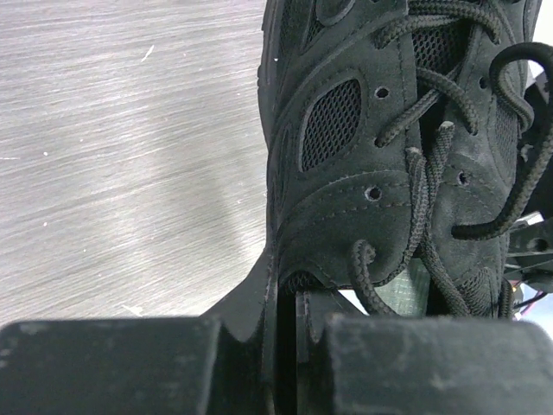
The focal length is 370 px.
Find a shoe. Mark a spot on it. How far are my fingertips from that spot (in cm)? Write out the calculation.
Where the fingertips would meet: at (284, 254), depth: about 14.9 cm
Shoe: at (396, 112), depth: about 10.1 cm
Forward = object depth - fingertip depth = 10.1 - 14.9 = -4.8 cm
Right of the fingertips: about 3.1 cm
Down from the fingertips: about -4.4 cm
Total distance = sqrt(forward^2 + right^2 + down^2) = sqrt((-4.8)^2 + 3.1^2 + (-4.4)^2) = 7.2 cm
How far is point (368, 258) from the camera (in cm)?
9.3
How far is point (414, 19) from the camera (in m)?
0.11
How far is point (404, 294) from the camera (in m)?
0.10
